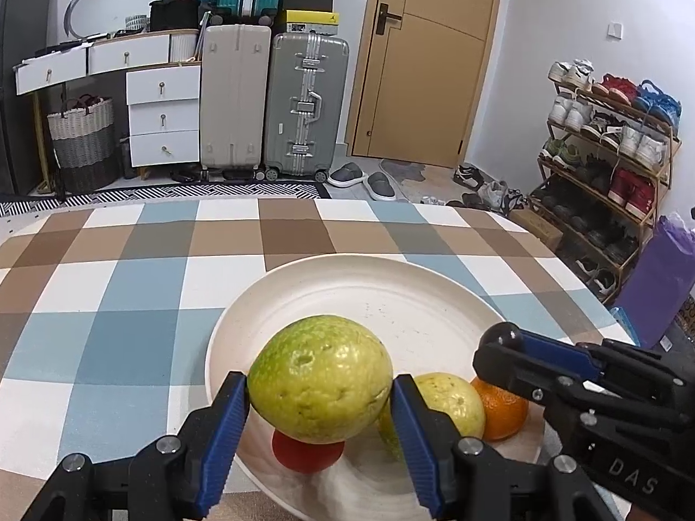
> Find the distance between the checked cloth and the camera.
18.7 cm.
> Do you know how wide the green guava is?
4.5 cm.
